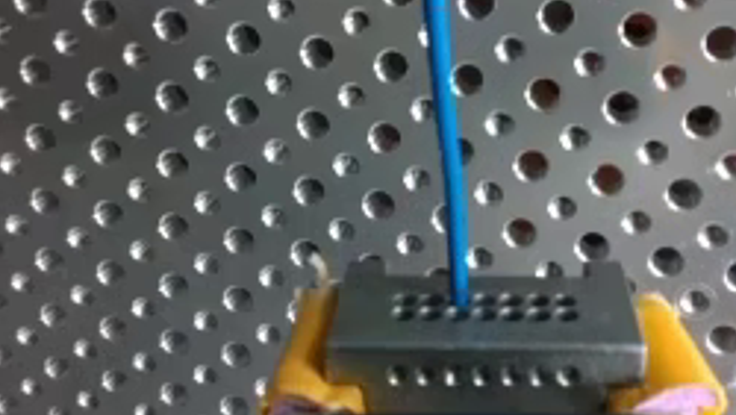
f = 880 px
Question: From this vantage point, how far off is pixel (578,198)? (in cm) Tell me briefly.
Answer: Roughly 23.0 cm.

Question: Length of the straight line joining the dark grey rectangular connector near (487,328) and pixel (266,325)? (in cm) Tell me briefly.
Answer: Somewhere around 16.9 cm.

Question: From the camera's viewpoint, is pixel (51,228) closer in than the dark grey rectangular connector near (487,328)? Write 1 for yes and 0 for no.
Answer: 0

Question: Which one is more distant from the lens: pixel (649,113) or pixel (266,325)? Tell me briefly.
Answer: Pixel (266,325), by depth.

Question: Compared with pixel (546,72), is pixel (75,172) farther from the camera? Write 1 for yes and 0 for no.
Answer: 1

